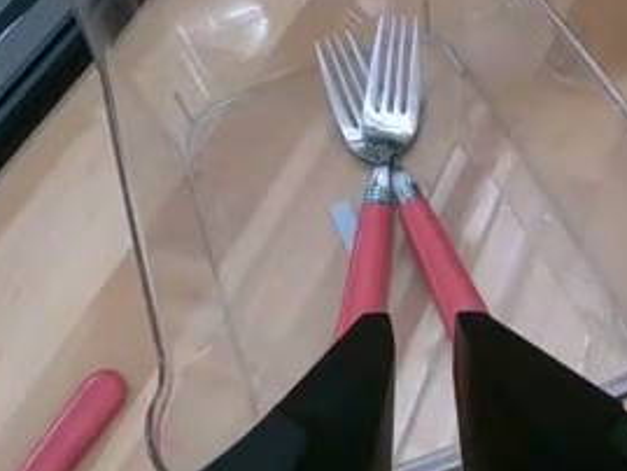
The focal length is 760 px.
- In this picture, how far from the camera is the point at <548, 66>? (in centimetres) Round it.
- Looks like 36 cm.
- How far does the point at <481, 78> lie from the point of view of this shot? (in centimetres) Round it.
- I'd say 37 cm.
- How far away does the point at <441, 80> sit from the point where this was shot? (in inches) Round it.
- Around 15 in.
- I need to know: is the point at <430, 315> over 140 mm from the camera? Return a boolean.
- true
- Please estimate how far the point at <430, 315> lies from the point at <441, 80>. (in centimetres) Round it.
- Straight line: 13 cm.
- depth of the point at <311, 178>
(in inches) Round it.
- It's roughly 14 in from the lens.
